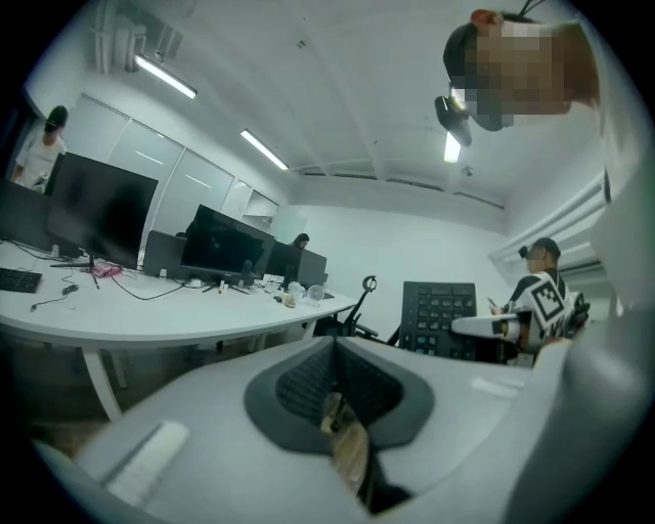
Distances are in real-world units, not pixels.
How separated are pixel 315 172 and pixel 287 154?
102.2cm

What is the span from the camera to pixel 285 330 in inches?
89.36

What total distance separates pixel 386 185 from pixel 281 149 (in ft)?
8.866

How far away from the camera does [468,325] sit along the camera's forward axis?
174 mm

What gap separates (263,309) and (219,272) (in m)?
0.378

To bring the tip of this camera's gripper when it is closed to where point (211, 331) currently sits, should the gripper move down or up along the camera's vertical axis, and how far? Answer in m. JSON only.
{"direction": "down", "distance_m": 0.205}

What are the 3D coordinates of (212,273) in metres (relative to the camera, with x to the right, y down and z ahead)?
(-0.737, 0.076, 0.825)

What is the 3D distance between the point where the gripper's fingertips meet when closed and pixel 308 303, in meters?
1.257

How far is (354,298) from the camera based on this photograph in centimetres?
296.0

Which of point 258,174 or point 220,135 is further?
point 258,174

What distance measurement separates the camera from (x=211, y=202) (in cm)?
251.2

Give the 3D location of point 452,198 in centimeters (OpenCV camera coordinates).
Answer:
(256.2, -133.4, 259.3)

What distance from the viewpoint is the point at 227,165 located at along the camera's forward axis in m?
2.554

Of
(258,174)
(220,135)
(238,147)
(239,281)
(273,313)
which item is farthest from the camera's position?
(258,174)

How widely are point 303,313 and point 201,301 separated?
62.8cm

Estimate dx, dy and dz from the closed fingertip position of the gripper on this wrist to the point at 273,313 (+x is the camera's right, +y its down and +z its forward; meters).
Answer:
(-0.341, 0.255, 0.743)

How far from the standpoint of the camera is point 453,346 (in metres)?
0.188

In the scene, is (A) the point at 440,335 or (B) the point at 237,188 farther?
(B) the point at 237,188

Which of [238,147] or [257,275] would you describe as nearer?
[257,275]

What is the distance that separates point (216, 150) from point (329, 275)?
3500 mm

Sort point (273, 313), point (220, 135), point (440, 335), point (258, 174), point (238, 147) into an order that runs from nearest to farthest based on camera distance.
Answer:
point (440, 335) → point (273, 313) → point (220, 135) → point (238, 147) → point (258, 174)

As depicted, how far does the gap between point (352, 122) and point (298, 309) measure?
309.4 cm

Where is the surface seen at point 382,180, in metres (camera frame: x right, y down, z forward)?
(1.226, -1.919, 3.301)

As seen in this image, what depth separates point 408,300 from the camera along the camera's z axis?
0.825 feet

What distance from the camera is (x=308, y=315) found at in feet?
3.337

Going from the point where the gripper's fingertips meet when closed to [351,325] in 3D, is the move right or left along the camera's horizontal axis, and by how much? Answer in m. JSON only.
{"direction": "right", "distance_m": 0.215}

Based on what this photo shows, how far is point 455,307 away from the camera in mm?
206
